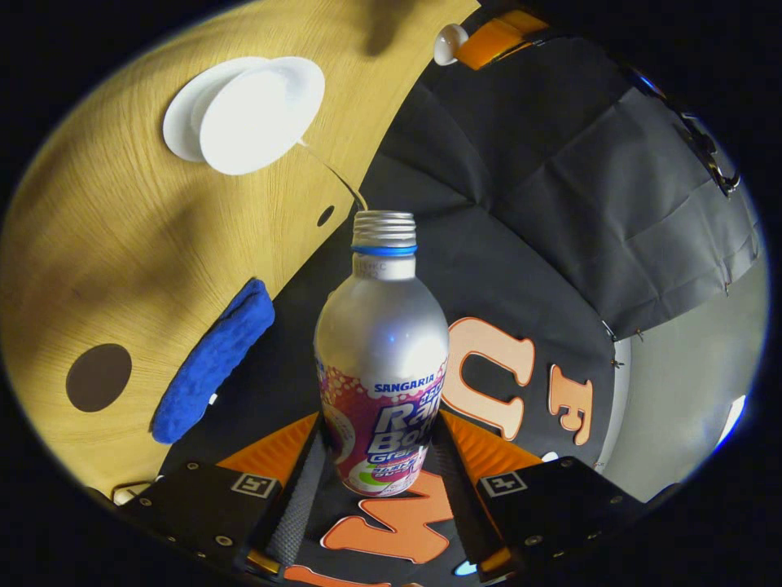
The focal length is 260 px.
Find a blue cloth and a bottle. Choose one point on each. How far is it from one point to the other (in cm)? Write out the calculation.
Blue cloth: pixel (246, 319), depth ≈ 34.0 cm
Bottle: pixel (380, 337), depth ≈ 8.8 cm
Gap across the image ≈ 18.9 cm
Depth gap = 34.0 - 8.8 = 25.2 cm
Distance = sqrt(gap across the image^2 + depth gap^2) = sqrt(18.9^2 + 25.2^2) = 31.5 cm
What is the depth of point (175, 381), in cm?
24.3
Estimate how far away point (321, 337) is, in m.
0.10
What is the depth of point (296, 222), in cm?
37.7
